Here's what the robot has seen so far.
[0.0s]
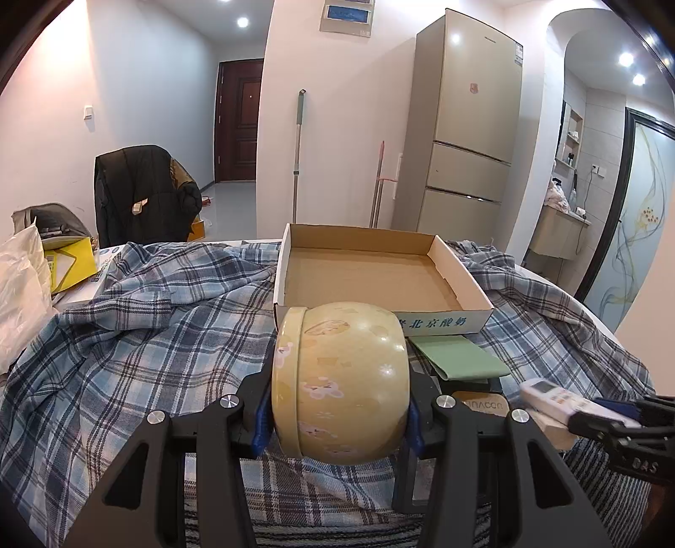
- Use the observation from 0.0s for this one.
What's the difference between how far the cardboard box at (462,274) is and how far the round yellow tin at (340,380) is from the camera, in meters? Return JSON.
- {"answer_m": 0.244}
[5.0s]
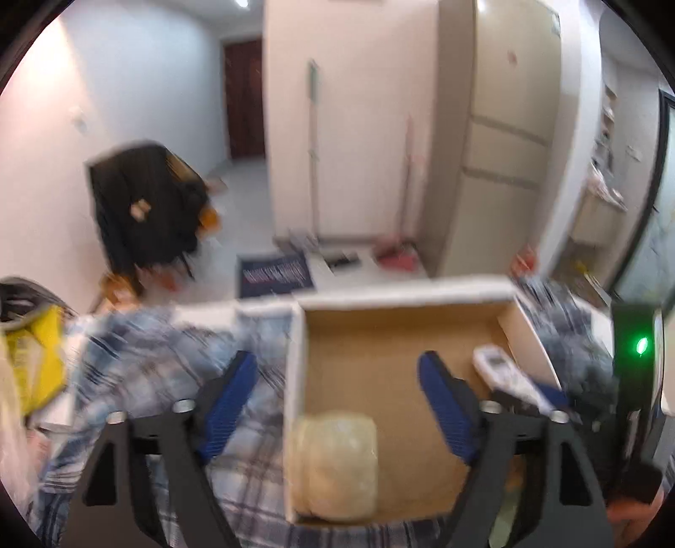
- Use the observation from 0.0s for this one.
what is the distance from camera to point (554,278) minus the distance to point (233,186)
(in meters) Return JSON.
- {"answer_m": -1.553}
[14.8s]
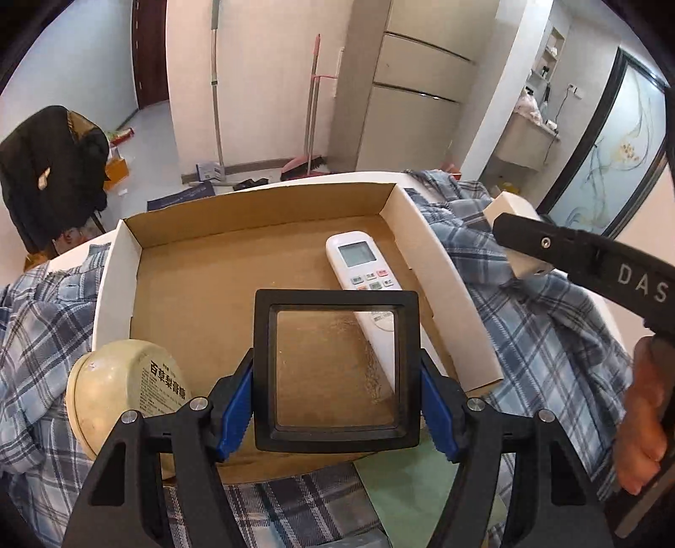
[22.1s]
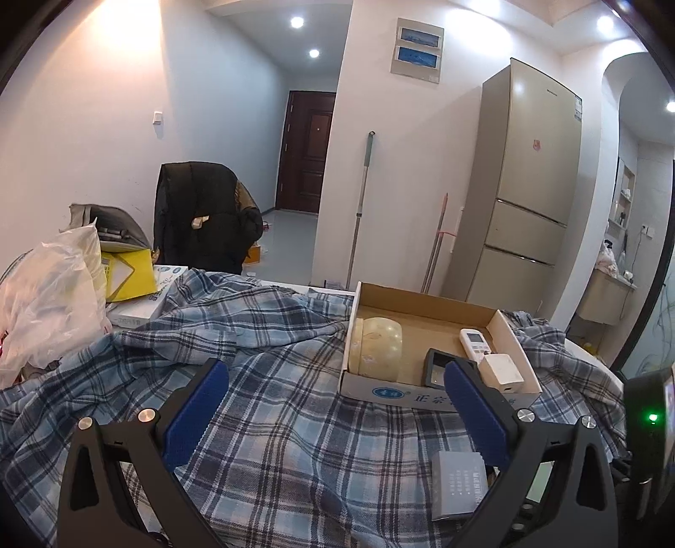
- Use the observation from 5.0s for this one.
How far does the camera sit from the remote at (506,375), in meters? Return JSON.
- {"answer_m": 0.188}
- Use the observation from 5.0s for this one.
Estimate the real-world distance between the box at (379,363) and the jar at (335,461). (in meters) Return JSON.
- {"answer_m": 0.130}
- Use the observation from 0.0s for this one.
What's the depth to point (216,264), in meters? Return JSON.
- {"answer_m": 0.311}
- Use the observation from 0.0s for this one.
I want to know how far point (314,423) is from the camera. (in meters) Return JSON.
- {"answer_m": 0.074}
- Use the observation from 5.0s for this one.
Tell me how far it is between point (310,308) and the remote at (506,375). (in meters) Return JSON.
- {"answer_m": 0.193}
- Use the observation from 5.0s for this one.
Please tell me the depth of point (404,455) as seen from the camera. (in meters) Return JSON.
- {"answer_m": 0.167}
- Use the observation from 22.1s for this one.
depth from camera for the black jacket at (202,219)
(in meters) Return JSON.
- {"answer_m": 1.210}
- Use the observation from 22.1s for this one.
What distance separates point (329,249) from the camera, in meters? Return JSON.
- {"answer_m": 1.757}
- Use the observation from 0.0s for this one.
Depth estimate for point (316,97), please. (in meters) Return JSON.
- {"answer_m": 1.271}
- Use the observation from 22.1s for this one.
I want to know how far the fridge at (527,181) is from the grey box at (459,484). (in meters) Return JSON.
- {"answer_m": 1.346}
